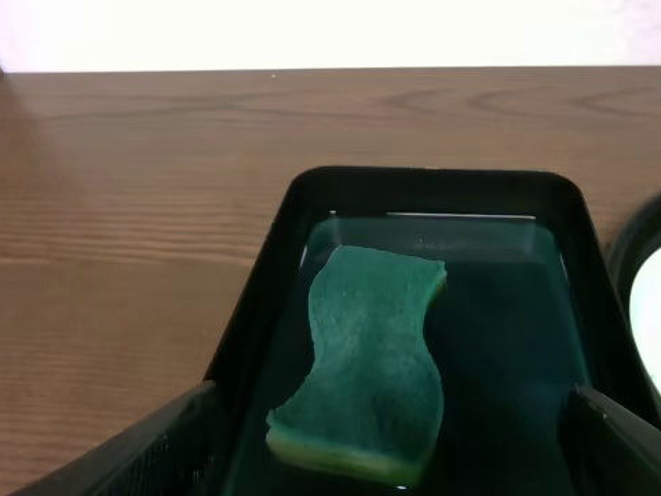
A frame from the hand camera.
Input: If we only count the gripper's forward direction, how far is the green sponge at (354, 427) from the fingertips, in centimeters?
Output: Still 6.2 cm.
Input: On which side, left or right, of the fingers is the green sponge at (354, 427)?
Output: Left.
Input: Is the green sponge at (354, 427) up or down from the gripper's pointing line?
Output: It's down in the gripper's frame.
